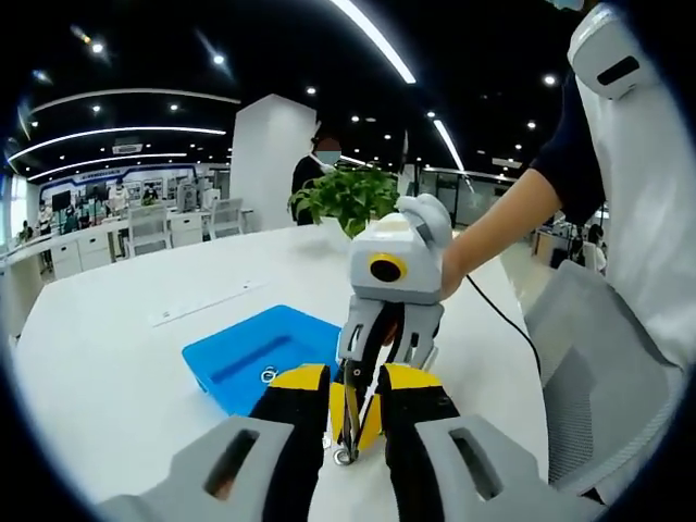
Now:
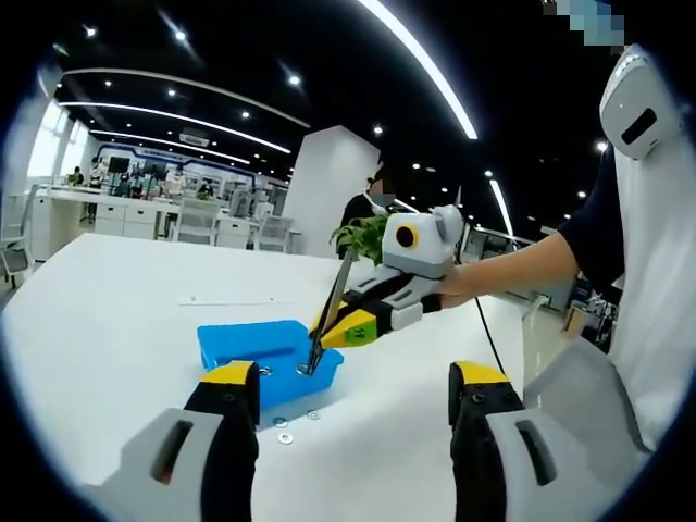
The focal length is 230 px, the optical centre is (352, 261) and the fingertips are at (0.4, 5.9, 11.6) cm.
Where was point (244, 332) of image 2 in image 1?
[231, 336]
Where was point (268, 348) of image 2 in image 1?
[260, 345]
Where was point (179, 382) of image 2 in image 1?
[179, 413]
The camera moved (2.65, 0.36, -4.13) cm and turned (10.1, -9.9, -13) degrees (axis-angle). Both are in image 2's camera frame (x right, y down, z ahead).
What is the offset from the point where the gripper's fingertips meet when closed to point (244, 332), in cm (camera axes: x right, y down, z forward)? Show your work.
Same point in image 1: (231, 336)
Lens distortion: too large to triangulate
Depth ≈ 29.3 cm
Right of the camera ≈ -15.6 cm
Down from the camera ≈ 10.1 cm
Offset = (right, down, depth) - fingertips = (-15.6, 10.1, 29.3) - (0.4, 5.9, 11.6) = (-16.0, 4.2, 17.7) cm
Between the fingers? no
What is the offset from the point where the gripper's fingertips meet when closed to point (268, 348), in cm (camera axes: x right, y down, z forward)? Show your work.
Same point in image 1: (260, 345)
Lens distortion: too large to triangulate
Depth ≈ 32.4 cm
Right of the camera ≈ -13.2 cm
Down from the camera ≈ 13.6 cm
Offset = (right, down, depth) - fingertips = (-13.2, 13.6, 32.4) - (0.4, 5.9, 11.6) = (-13.6, 7.7, 20.8) cm
Between the fingers? no
